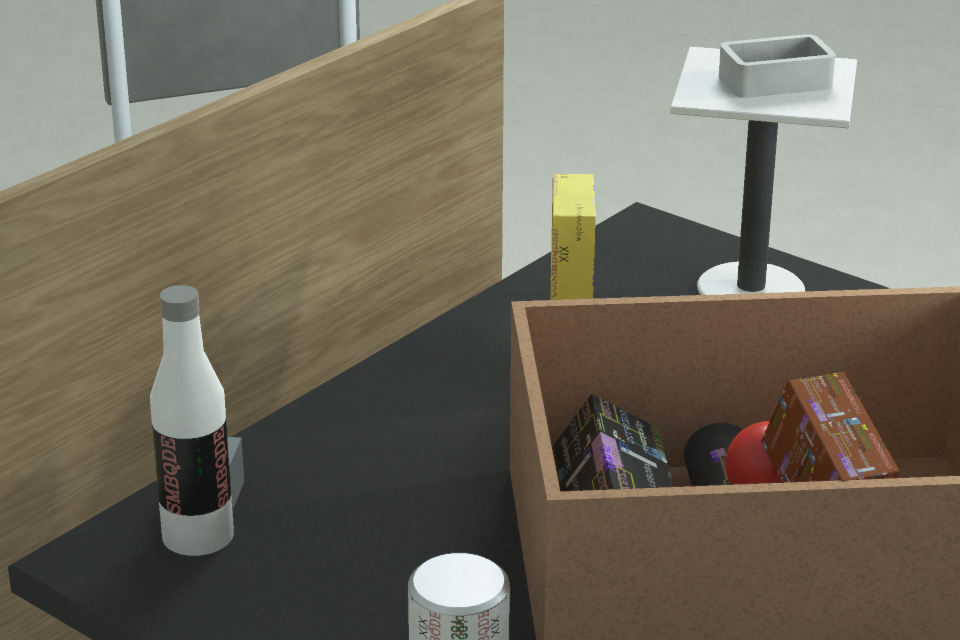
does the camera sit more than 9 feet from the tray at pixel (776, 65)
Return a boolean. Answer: False
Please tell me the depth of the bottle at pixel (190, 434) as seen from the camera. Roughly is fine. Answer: 5 feet
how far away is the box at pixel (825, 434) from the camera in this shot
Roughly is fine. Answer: 5 feet
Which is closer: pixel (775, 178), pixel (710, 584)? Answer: Pixel (710, 584)
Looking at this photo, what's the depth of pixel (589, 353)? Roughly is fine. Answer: 6 feet
